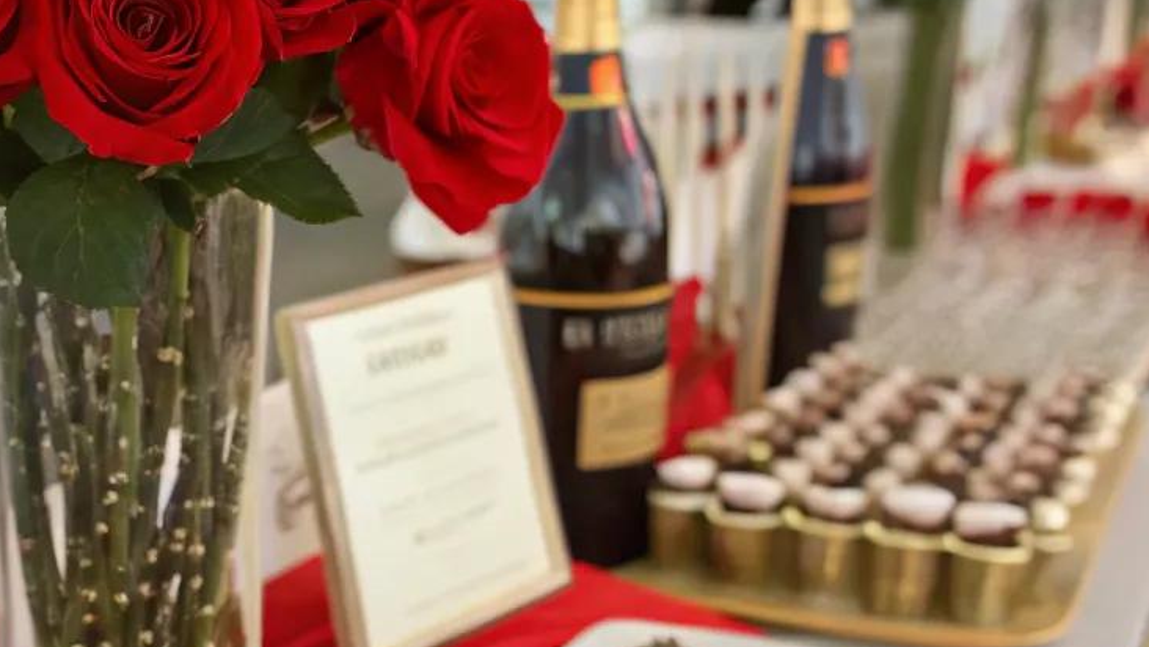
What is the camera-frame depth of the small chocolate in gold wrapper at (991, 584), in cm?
105.2
